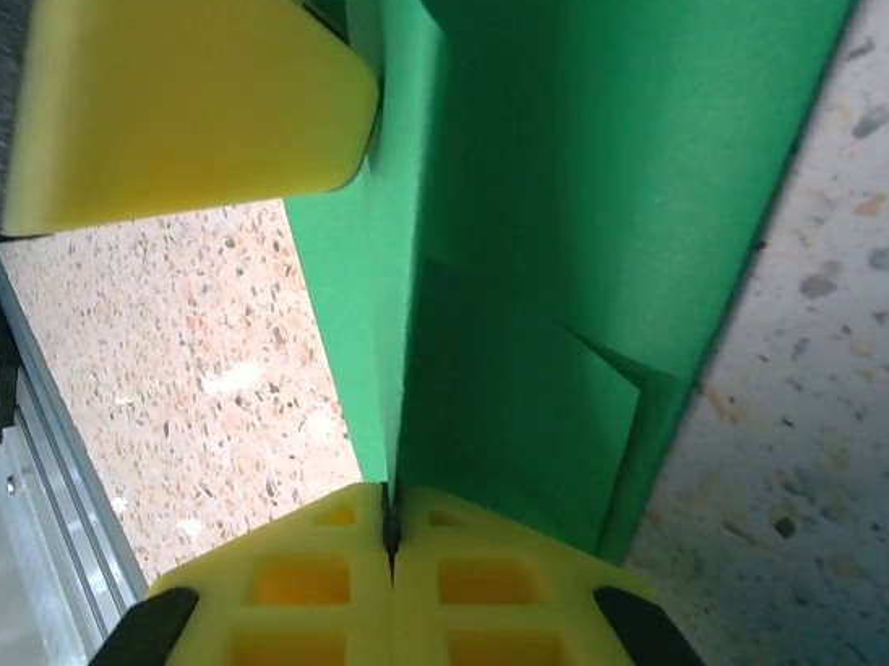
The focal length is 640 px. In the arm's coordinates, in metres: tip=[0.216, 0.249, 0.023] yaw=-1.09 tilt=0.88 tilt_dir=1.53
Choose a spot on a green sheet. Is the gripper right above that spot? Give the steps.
Green sheet: at (601, 59)
Spot straight below the gripper: (461, 491)
Offset right in the image: about 0.025 m
Offset up in the image: about 0.063 m
Image right, in the arm's axes = (cos(yaw), sin(yaw)) = (cos(-1.09), sin(-1.09)) = (0.462, -0.887)
Image up, in the arm's axes = (-sin(yaw), cos(yaw)) = (0.887, 0.462)
Move = offset right * image right + offset up * image up = 0.025 * (0.462, -0.887) + 0.063 * (0.887, 0.462) = (0.067, 0.007) m
Target = tip + move = (0.216, 0.249) + (0.067, 0.007) = (0.283, 0.256) m
Length of the move = sqrt(0.067^2 + 0.007^2) = 0.067 m
Lined up (within 0.02 m)? 0.067 >= 0.02, so no
